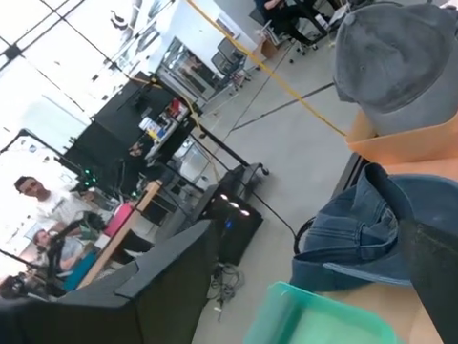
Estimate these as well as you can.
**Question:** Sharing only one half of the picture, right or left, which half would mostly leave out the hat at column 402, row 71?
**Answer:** Left

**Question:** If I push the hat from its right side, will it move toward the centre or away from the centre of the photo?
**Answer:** Toward the centre

